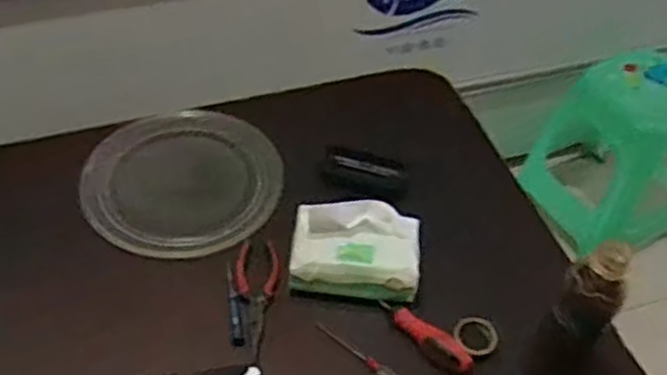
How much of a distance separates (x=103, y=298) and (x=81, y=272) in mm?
45

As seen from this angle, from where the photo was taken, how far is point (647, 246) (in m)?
1.762

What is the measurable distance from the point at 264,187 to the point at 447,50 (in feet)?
3.322

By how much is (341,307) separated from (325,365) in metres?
0.083

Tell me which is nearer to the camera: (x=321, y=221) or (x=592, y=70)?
(x=321, y=221)

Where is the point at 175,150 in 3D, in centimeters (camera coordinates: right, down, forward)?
(-20.6, -4.7, 96.0)

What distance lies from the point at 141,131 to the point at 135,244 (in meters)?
0.176

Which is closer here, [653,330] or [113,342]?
[113,342]

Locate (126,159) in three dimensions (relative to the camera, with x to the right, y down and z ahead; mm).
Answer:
(-265, -35, 940)

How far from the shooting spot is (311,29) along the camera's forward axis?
160.8 cm

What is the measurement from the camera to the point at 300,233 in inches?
31.62

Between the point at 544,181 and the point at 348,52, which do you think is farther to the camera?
the point at 544,181

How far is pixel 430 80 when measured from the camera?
3.558ft

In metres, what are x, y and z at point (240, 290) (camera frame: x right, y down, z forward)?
(-0.105, 0.118, 0.818)

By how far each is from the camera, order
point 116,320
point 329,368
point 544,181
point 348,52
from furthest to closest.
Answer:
1. point 544,181
2. point 348,52
3. point 116,320
4. point 329,368

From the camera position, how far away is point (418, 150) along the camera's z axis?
1.026 m

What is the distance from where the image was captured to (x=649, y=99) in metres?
1.636

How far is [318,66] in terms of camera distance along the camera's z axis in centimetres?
163.5

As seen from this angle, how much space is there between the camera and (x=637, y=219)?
174.4 centimetres

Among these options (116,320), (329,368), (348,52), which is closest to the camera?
(329,368)

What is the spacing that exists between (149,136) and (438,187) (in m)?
0.393

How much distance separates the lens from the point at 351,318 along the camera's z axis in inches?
31.78

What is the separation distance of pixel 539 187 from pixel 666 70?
0.397 meters
